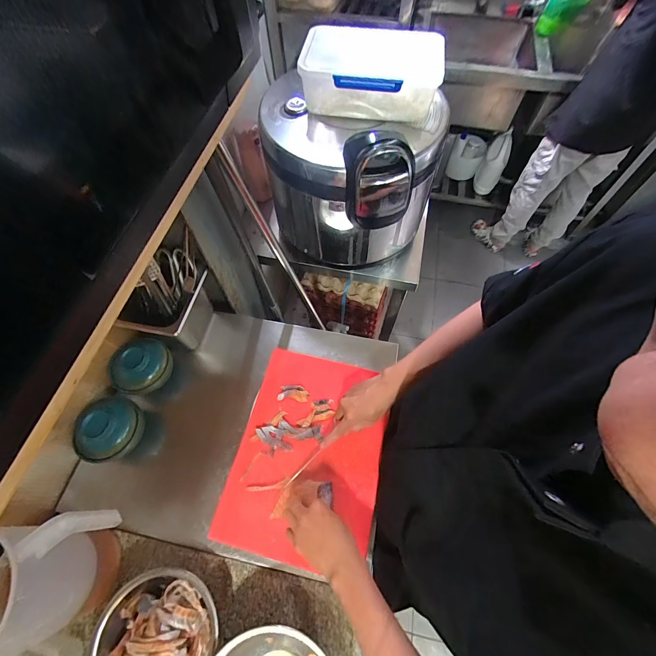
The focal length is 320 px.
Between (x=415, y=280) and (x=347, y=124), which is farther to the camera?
(x=415, y=280)

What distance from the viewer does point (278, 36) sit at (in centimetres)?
130.7

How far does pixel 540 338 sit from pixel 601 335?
4.8 centimetres

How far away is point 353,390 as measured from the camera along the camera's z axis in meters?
0.609

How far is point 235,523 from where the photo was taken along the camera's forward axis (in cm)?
58.3

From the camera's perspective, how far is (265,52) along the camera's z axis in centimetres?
139.9

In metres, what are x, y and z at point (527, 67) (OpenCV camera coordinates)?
(1.092, -1.426, 1.780)

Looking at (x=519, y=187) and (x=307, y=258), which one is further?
(x=519, y=187)

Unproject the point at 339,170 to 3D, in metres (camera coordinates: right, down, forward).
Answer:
(0.020, -0.288, 0.596)

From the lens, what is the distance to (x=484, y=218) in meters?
2.251

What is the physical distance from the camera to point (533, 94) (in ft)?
5.132

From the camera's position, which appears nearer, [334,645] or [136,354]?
[334,645]

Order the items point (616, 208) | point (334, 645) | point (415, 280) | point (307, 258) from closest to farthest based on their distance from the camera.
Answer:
point (334, 645) < point (307, 258) < point (415, 280) < point (616, 208)

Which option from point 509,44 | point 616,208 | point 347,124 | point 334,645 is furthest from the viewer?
point 616,208

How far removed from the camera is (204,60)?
31.8cm

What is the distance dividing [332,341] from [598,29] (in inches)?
89.37

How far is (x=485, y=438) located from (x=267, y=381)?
1.592ft

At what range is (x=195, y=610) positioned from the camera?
0.516m

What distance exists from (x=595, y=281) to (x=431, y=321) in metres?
1.941

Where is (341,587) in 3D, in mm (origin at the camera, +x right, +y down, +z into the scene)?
(18, 351, 439)

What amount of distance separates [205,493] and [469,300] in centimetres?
192.9

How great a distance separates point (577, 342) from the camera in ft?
0.837

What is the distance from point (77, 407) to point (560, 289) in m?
0.791
